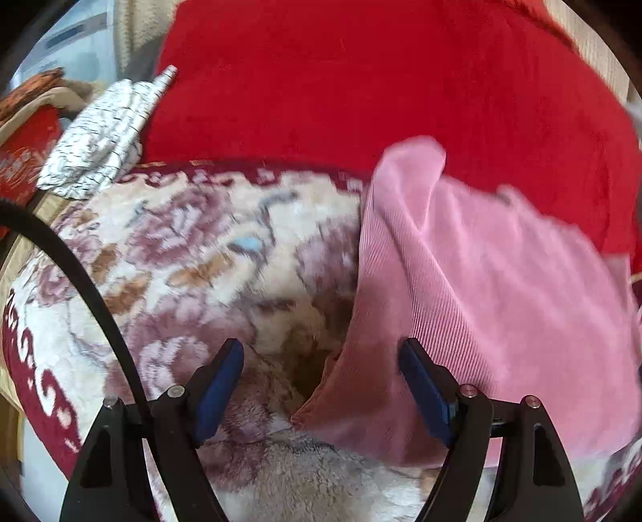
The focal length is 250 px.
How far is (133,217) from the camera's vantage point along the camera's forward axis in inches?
9.59

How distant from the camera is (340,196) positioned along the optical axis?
0.244m

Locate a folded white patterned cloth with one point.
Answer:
(100,140)

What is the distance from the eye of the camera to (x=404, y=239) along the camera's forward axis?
14.3cm

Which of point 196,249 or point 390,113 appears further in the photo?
point 390,113

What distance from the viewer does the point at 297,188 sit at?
24.8 centimetres

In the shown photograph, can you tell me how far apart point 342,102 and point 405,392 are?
1.220 ft

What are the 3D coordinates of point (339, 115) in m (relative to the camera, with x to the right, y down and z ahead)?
(0.029, -0.238, 0.307)

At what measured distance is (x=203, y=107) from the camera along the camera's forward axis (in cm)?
33.4

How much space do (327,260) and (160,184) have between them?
0.292 meters

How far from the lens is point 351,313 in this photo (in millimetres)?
165

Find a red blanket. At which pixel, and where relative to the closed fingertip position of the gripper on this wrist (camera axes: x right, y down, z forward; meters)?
(361, 80), offset (0.063, -0.335, 0.157)

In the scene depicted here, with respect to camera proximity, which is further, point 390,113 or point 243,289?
point 390,113

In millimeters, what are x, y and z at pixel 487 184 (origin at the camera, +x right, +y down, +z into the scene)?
(253, -140, 290)

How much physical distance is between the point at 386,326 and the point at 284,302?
71 millimetres

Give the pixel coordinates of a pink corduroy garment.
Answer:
(481,289)

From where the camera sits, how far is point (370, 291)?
0.133 meters

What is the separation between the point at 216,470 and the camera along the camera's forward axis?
9.4 cm

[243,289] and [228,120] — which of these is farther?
[228,120]

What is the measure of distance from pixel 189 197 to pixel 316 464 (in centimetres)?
29.7
